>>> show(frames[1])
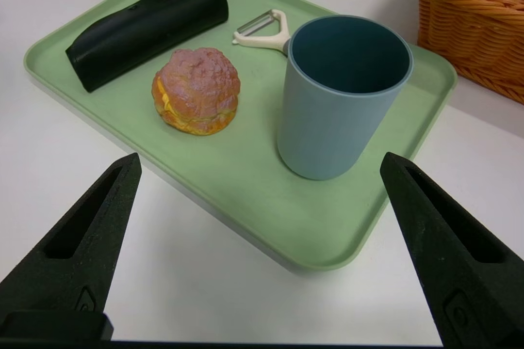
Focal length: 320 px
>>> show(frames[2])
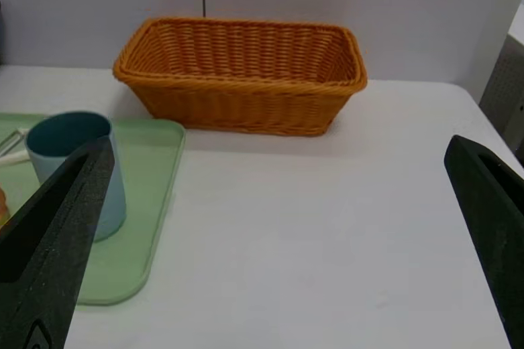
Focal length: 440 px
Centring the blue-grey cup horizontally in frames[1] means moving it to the left.
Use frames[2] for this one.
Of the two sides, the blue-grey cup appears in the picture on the left.
